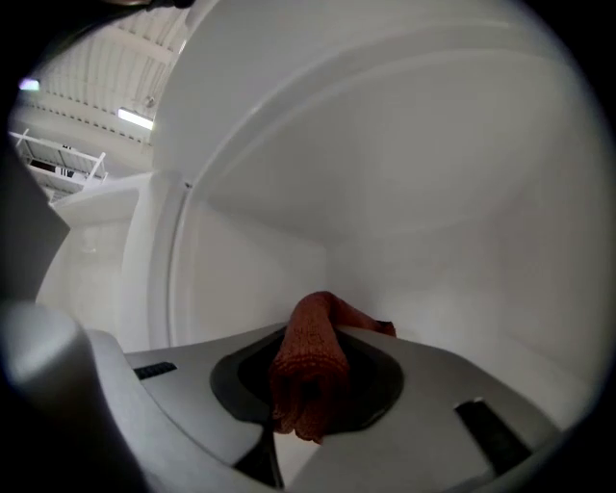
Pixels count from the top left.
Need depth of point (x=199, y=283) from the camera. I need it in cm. 8 centimetres
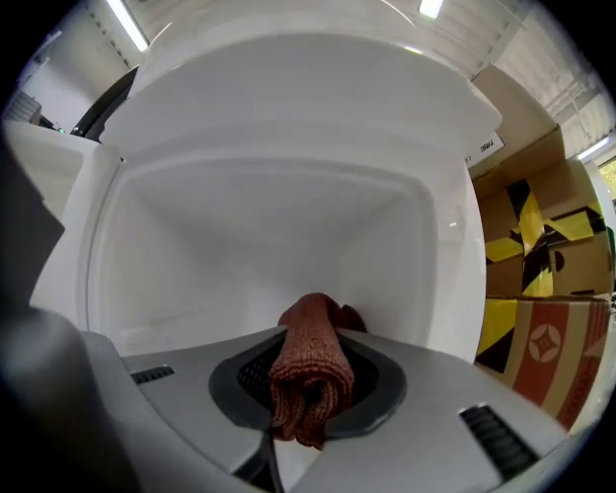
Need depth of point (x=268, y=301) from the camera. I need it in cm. 21 centimetres
